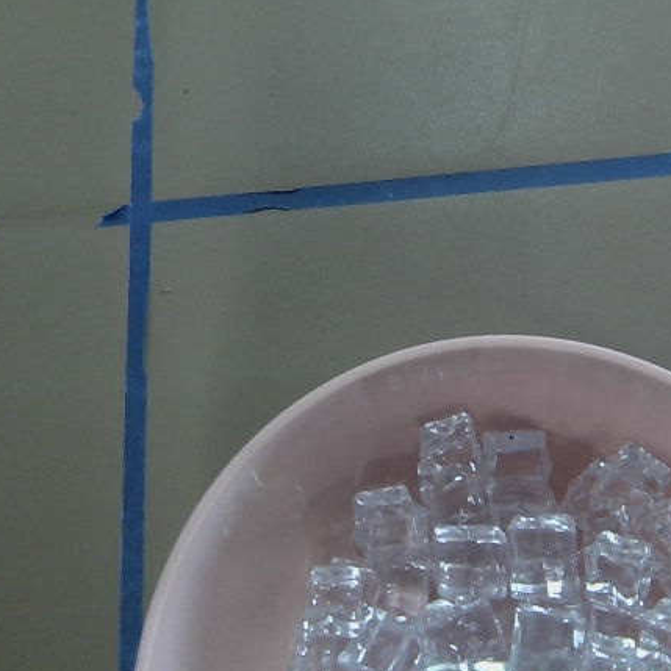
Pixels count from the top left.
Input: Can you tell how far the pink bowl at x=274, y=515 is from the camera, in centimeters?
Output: approximately 23.3 cm
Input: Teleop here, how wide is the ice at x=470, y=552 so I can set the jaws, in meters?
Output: approximately 0.025 m
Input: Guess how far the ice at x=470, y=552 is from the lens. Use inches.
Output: approximately 9.9 in
